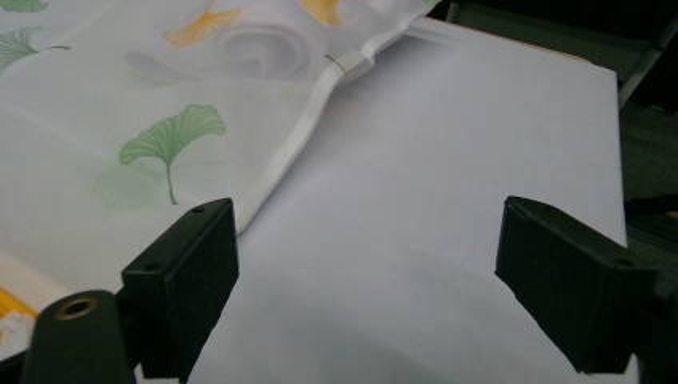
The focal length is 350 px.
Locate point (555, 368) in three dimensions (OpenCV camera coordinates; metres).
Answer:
(0.083, 0.067, 0.131)

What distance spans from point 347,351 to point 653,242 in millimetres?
1299

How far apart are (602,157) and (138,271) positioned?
28.0 cm

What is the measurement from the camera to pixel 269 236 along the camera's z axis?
0.162 metres

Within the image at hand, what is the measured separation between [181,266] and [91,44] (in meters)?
0.234

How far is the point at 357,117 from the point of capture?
24.0 centimetres

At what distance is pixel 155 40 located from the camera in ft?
0.736

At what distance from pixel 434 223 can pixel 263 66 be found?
0.141m

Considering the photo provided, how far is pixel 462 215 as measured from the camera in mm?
184

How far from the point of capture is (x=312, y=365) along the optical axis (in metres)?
0.124

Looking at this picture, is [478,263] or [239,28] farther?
[239,28]

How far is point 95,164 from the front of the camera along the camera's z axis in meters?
0.167

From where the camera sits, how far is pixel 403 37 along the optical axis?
1.168 ft

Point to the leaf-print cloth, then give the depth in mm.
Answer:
[120,120], 184 mm

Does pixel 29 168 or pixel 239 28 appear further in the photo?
pixel 239 28

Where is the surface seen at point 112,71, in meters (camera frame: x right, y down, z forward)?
(-0.137, -0.073, 0.209)

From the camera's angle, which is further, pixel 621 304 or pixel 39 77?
pixel 39 77

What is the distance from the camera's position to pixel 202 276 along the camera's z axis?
7.5 cm
